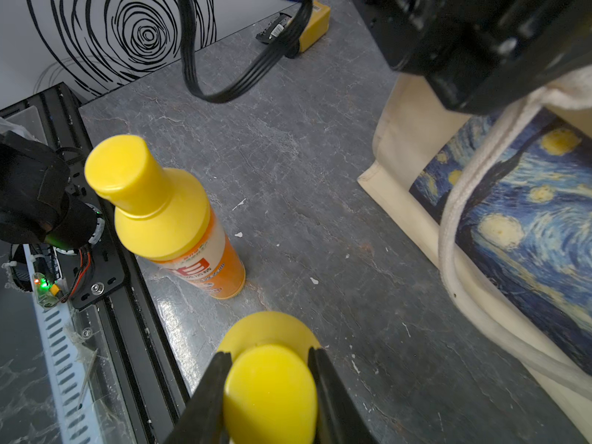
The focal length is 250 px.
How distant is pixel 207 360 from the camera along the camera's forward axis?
28.1cm

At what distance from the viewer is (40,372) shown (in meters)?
0.26

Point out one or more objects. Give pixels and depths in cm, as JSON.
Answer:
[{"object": "held orange bottle", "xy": [269, 395], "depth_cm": 7.0}]

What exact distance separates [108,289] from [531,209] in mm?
435

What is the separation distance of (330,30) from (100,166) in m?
0.55

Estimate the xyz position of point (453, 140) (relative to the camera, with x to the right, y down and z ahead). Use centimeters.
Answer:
(13.1, -6.4, 22.6)

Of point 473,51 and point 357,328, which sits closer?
point 473,51

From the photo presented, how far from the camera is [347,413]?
0.07 metres

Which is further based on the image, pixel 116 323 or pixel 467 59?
pixel 116 323

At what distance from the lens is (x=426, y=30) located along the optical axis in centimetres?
8.7

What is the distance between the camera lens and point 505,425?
0.927ft

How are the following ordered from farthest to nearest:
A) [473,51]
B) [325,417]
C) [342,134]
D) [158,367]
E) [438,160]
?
1. [342,134]
2. [158,367]
3. [438,160]
4. [473,51]
5. [325,417]

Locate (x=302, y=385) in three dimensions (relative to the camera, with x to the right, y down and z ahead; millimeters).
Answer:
(1, 44, 72)

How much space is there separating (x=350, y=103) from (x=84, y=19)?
1.576ft

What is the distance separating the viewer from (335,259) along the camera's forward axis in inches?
13.24

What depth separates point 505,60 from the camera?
0.09 meters

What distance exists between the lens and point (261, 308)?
0.31 metres

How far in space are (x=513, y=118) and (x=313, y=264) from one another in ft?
0.77
